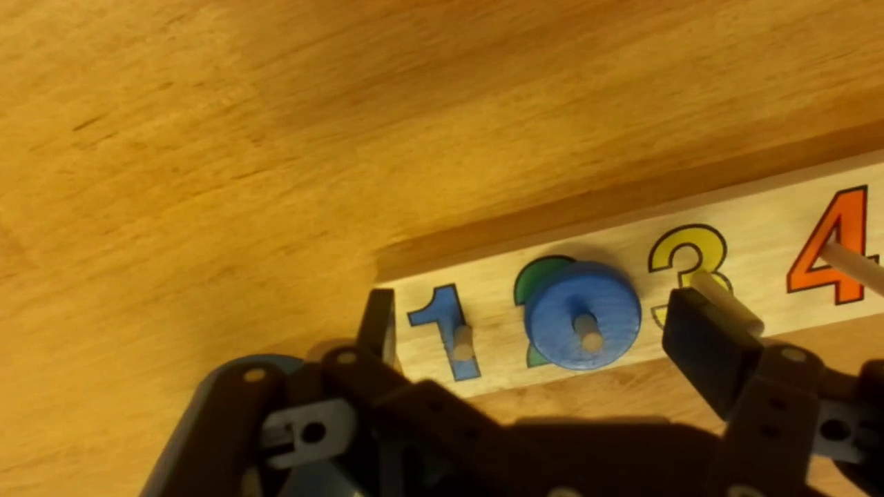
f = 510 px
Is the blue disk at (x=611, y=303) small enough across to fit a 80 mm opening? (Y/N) Y
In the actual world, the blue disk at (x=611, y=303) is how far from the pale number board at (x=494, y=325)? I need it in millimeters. 41 mm
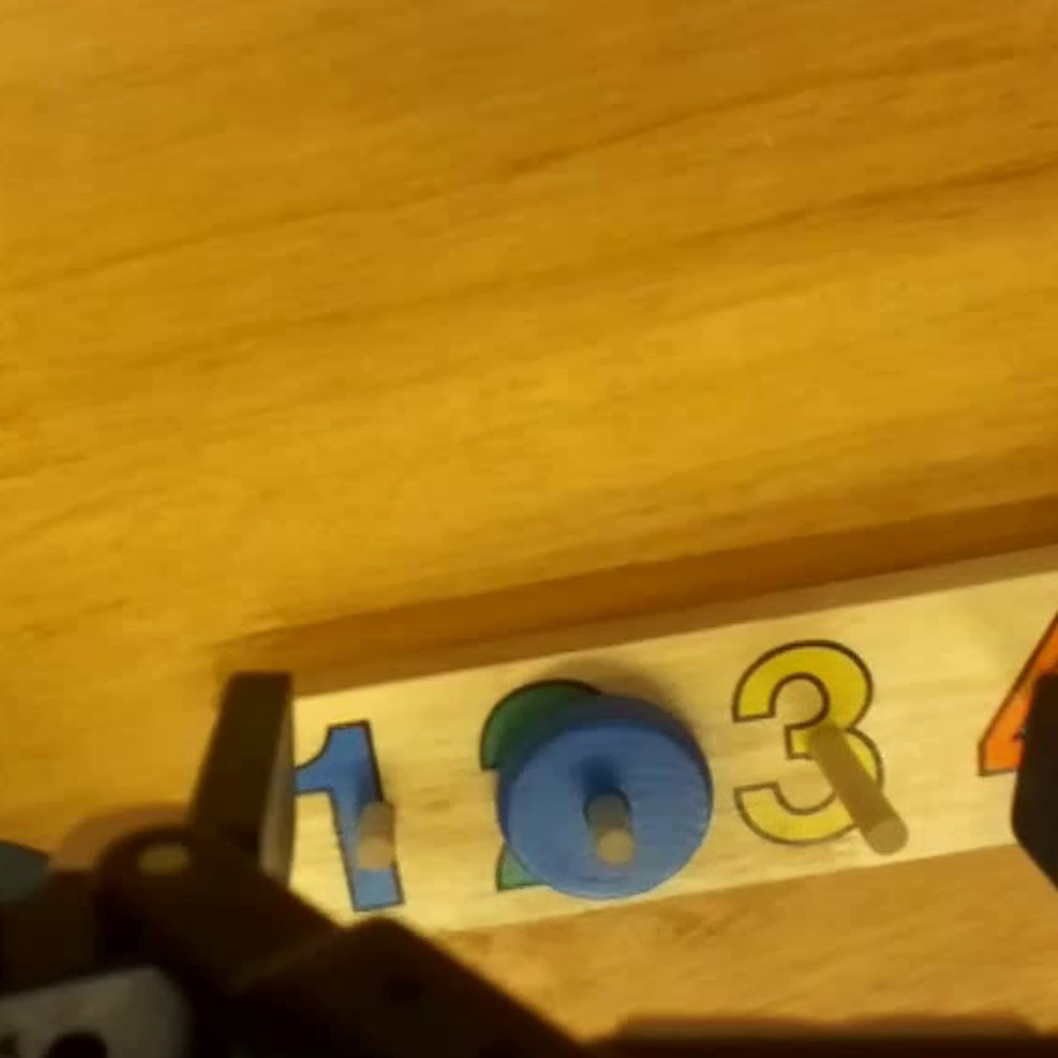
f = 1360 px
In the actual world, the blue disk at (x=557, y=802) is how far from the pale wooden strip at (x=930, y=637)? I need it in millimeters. 72 mm
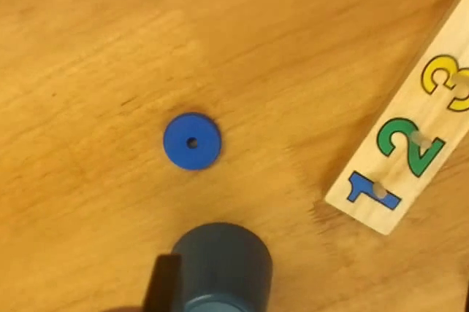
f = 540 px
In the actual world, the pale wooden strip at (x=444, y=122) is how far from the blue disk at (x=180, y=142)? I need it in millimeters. 172 mm
